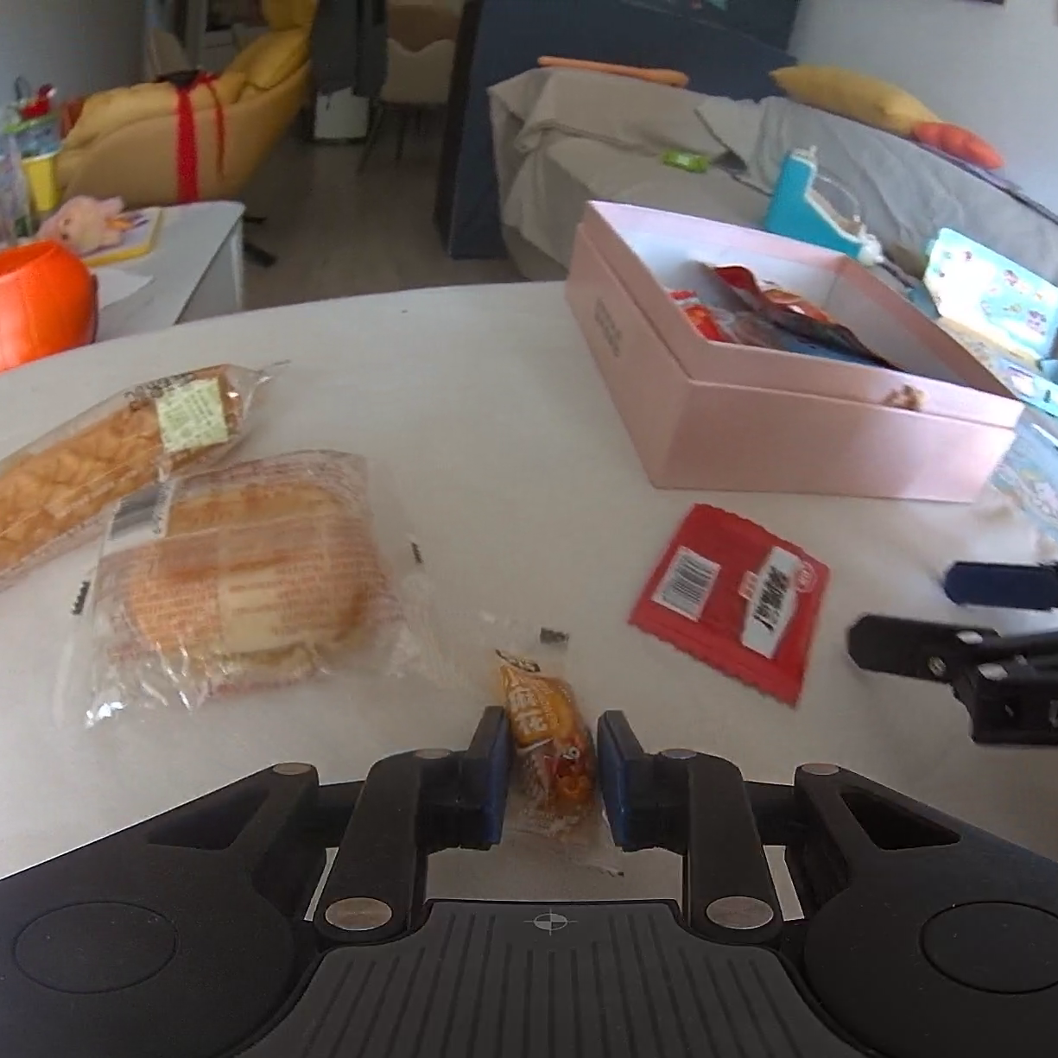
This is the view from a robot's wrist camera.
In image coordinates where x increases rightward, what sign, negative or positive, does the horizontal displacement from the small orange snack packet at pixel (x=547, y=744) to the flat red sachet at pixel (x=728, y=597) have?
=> positive
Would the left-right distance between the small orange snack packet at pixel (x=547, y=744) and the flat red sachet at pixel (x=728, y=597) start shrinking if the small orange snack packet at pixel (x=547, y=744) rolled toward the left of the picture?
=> no
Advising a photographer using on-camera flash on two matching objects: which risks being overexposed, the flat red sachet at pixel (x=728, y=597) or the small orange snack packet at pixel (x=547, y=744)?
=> the small orange snack packet
